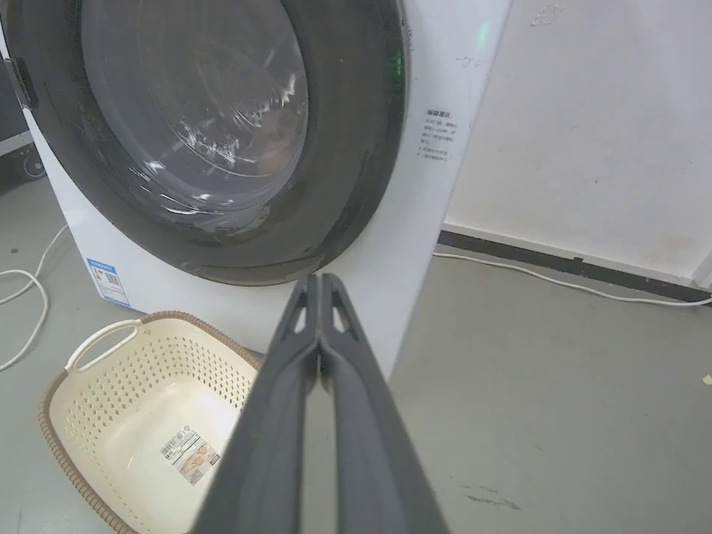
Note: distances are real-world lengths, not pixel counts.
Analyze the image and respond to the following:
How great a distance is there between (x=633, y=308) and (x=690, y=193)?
28.2 centimetres

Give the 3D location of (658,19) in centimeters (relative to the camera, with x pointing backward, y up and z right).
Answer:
(-67.4, 44.4, 54.3)

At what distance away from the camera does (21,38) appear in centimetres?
36.0

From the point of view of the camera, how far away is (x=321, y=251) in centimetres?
41.2

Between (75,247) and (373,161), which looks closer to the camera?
(373,161)

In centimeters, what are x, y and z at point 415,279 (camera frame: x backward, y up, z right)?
(-45.9, -1.5, 7.2)

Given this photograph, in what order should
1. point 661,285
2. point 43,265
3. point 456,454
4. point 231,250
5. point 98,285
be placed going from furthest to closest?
point 661,285 > point 43,265 > point 98,285 > point 456,454 > point 231,250

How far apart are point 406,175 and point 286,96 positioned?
0.163 m

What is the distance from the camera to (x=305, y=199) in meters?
0.385

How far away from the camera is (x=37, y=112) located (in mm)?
412

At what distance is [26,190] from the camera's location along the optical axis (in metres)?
1.048

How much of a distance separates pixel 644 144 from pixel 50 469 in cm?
123.2

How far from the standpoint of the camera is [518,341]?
81.4 cm

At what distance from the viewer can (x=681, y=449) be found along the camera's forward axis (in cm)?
66.4

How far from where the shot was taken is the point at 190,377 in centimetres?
61.0

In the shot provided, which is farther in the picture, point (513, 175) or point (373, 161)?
point (513, 175)

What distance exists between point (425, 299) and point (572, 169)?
434 mm

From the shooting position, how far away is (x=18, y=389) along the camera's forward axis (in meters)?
0.556

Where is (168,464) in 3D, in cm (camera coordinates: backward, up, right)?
(-51.0, -29.9, -28.0)

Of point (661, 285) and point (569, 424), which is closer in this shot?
point (569, 424)

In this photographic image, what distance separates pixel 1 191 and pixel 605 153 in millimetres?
1715

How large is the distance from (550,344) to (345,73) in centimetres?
73.7

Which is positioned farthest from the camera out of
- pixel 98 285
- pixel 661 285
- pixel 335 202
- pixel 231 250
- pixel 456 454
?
pixel 661 285
